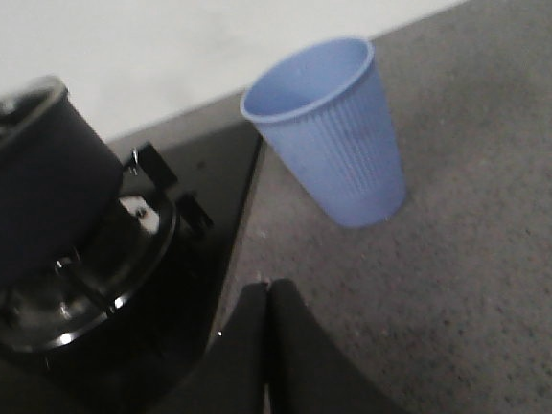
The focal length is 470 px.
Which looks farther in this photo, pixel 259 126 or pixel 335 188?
pixel 335 188

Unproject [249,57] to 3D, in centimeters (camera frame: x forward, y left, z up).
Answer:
(57.1, 3.2, 18.3)

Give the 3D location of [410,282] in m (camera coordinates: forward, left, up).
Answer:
(0.261, -0.074, -0.041)

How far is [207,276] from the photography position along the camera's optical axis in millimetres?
338

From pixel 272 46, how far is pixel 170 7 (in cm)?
12.6

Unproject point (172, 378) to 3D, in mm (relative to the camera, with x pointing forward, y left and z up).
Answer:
(287, 62, -102)

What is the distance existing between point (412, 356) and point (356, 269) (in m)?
0.07

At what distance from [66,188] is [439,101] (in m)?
0.28

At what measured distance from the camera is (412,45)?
0.46m

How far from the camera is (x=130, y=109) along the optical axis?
2.084 feet

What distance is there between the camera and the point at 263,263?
32.9cm

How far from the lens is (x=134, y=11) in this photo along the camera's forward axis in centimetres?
54.3

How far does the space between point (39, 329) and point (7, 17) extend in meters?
0.40

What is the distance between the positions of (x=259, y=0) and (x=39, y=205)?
0.35 metres

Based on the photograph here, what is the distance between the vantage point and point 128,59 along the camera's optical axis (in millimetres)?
585

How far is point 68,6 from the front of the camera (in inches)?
21.45

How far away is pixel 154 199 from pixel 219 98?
0.741ft

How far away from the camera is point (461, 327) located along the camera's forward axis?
229mm

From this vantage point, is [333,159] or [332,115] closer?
[332,115]

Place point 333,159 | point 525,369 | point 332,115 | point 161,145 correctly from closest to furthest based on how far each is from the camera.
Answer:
1. point 525,369
2. point 332,115
3. point 333,159
4. point 161,145

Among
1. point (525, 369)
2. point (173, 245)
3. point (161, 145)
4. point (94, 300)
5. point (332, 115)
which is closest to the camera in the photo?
point (525, 369)

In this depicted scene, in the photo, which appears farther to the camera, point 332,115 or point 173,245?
point 173,245

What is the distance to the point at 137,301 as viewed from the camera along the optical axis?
1.162ft
